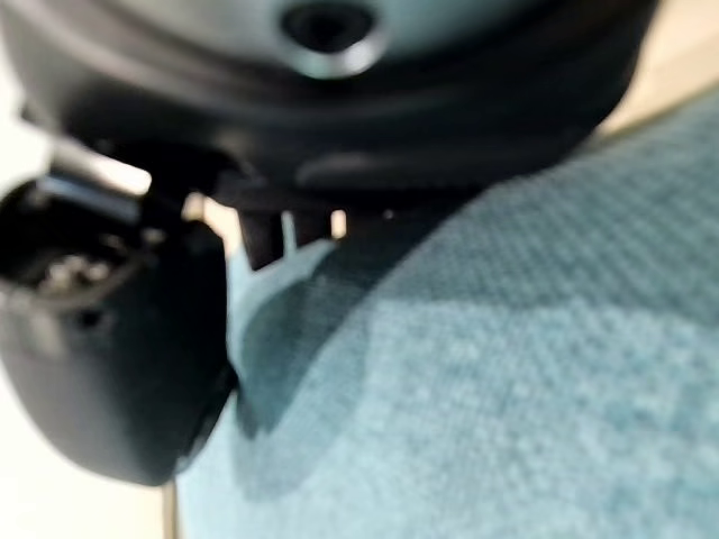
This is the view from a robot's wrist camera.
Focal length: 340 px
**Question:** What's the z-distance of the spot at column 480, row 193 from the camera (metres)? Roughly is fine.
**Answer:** 0.08 m.

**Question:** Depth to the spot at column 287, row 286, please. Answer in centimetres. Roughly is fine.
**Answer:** 11 cm.

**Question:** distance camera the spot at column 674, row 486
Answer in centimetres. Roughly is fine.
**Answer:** 4 cm.

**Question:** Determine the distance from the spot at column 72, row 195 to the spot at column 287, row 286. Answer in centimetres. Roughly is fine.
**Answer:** 6 cm.

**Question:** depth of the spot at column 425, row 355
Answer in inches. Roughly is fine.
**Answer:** 3 in.

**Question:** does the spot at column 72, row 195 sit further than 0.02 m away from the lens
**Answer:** Yes.

